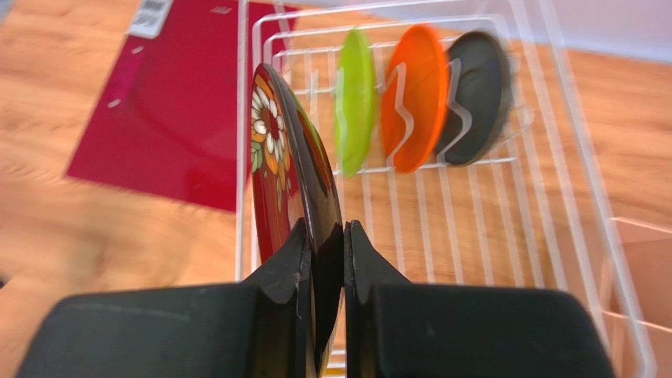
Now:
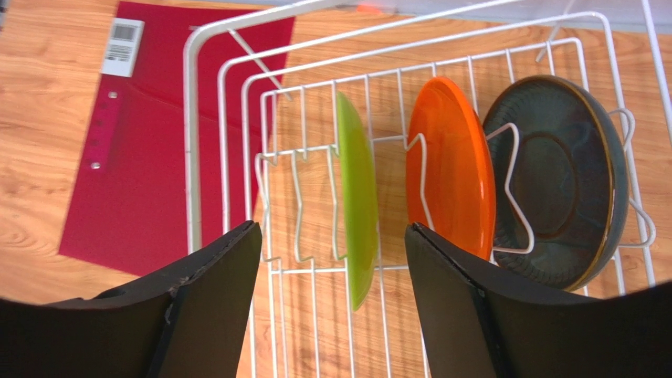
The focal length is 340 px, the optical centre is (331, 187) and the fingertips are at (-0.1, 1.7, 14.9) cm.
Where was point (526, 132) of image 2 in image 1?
[464, 70]
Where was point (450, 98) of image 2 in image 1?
[424, 39]
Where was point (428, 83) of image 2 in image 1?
[408, 31]
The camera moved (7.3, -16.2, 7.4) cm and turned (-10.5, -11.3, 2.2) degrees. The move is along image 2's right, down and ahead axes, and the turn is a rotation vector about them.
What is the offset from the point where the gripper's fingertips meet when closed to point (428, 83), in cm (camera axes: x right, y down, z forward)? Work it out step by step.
Same point in image 1: (408, 31)
Lens distortion: small
Without the rotation = (408, 31) rotated by (10.5, 11.3, -2.2) degrees = (488, -73)
Parallax in y = -73 − 83 = -156 px
Pixels from centre = -73 − 187 = -260 px
Depth = (focal length × move down − pixels from centre × move ahead) ÷ parallax = (340 × (-16.2) − (-260) × 7.4) ÷ (-156) = (-5508 − (-1924)) ÷ (-156) = -3584 ÷ (-156) = 23.0 cm
Right of the camera = (x − centre x) × depth ÷ focal length = (428 − 331) × 23.0 ÷ 340 = 6.6 cm
Down from the camera = (y − centre y) × depth ÷ focal length = (83 − 187) × 23.0 ÷ 340 = -7.0 cm
From the fingertips = (right, down, depth) − fingertips = (6.6, -7.0, 23.0) − (-0.1, 1.7, 14.9) = (6.7, -8.7, 8.1) cm
Is that point where the fingertips would close? no
